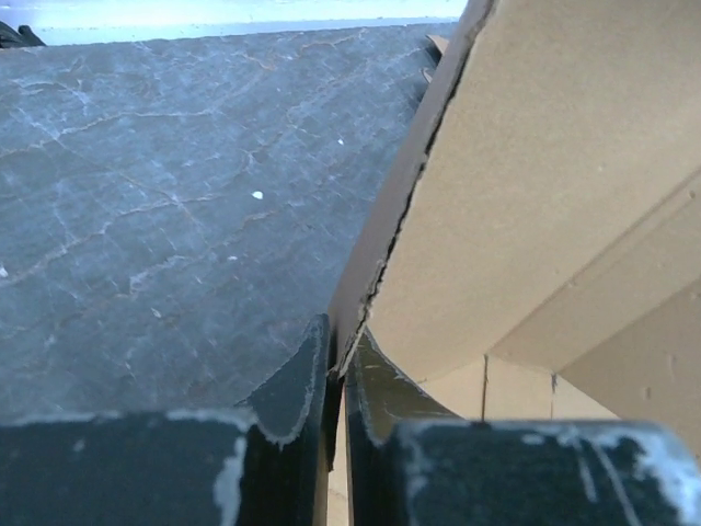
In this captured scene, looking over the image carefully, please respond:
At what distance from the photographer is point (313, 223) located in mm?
346

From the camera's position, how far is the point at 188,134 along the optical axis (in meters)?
0.332

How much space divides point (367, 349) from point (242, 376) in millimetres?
184

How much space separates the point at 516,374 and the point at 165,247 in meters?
0.238

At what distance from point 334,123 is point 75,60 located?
194 mm

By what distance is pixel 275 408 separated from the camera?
0.077 meters

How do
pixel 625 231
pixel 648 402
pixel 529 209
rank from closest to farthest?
pixel 529 209
pixel 625 231
pixel 648 402

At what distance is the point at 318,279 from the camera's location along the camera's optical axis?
1.069 feet

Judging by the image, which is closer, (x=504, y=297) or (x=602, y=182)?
(x=602, y=182)

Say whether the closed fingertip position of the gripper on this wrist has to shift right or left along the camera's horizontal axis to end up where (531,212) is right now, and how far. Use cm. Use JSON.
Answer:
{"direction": "right", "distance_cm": 7.7}

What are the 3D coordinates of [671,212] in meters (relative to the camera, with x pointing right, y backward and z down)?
(0.153, -0.225, -0.024)

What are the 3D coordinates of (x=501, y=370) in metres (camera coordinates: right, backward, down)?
(0.098, -0.308, 0.070)

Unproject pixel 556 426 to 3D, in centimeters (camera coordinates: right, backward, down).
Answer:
(1.4, -3.3, 1.1)

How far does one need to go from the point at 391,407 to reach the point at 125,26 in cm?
38.0

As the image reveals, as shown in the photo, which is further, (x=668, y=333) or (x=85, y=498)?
(x=668, y=333)

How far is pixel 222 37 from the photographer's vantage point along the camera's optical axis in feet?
1.278

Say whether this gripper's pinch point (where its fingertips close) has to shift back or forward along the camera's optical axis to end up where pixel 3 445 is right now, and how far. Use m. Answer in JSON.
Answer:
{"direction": "back", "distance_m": 0.117}

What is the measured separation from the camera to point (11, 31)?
309 mm

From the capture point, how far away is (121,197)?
289mm

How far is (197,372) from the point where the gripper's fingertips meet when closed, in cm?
14.7

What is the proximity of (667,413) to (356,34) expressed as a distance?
41.3cm

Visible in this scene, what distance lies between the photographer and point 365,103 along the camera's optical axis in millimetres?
430

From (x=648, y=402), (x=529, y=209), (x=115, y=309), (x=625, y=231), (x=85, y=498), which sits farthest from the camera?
(x=648, y=402)

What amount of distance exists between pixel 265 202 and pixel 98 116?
0.122 meters

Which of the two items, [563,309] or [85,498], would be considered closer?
[85,498]

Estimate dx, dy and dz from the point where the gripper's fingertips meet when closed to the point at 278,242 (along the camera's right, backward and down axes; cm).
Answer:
(-4.5, -17.6, -3.3)

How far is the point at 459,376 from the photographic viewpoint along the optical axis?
11.74 inches
